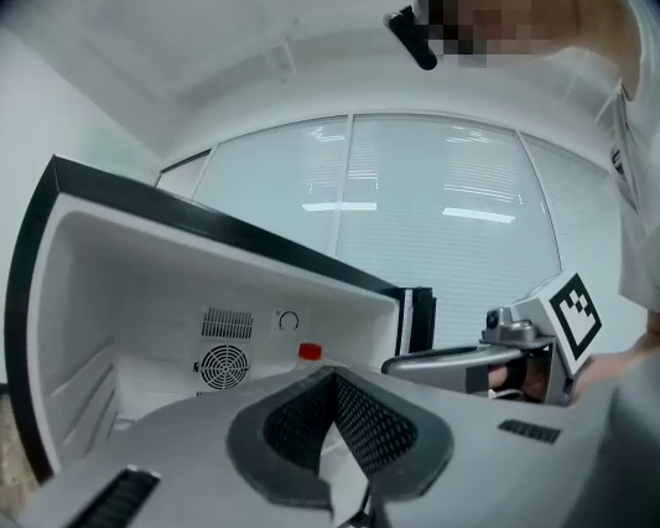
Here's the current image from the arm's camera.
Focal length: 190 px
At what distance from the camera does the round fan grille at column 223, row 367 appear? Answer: Looks like 25.9 centimetres.
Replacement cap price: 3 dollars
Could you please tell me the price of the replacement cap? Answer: 3 dollars.
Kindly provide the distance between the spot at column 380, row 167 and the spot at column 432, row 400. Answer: ~95.8 centimetres
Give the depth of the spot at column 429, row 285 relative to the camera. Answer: Roughly 63.9 centimetres.
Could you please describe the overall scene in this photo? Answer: A gripper is in the foreground, in front of an open, white-lined compartment with a dark rim that looks like a small fridge. On the right, a person in a light top is beside a handheld device bearing a black and white square marker. Large glass panels with blinds span the background of a bright white room.
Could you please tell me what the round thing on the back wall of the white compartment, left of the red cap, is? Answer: A round fan grille.
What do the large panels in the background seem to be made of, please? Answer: They seem to be made of glass.
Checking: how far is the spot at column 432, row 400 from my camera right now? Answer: The depth is 5.8 centimetres.
